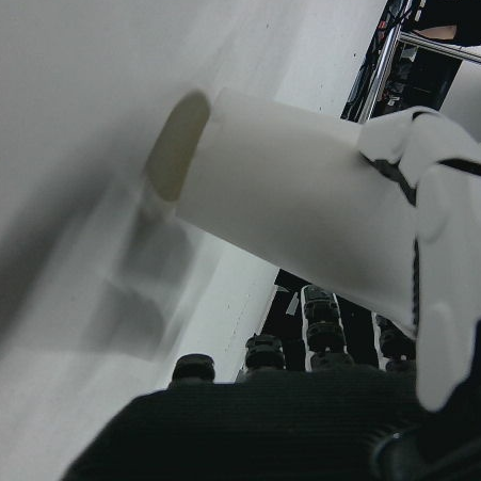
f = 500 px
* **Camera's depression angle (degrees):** 13
